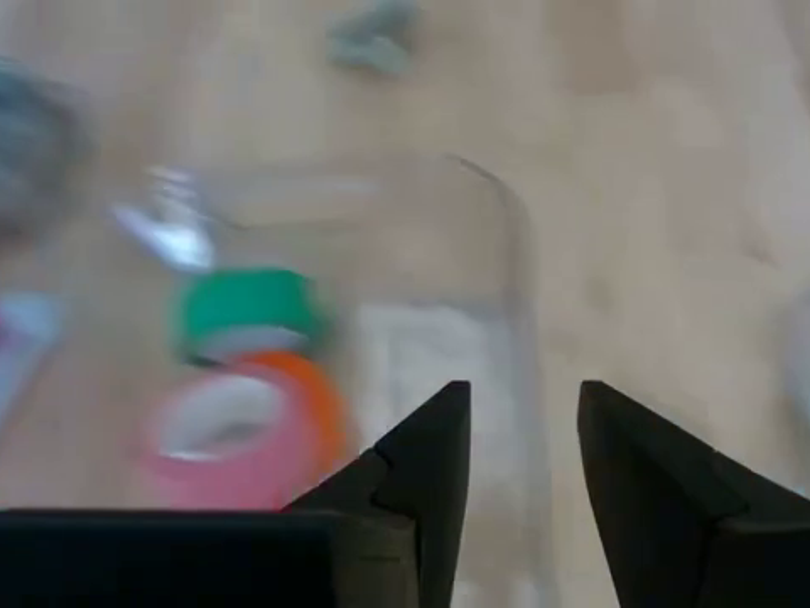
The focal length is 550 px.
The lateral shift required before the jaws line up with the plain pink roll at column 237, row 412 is 10.5 centimetres left.
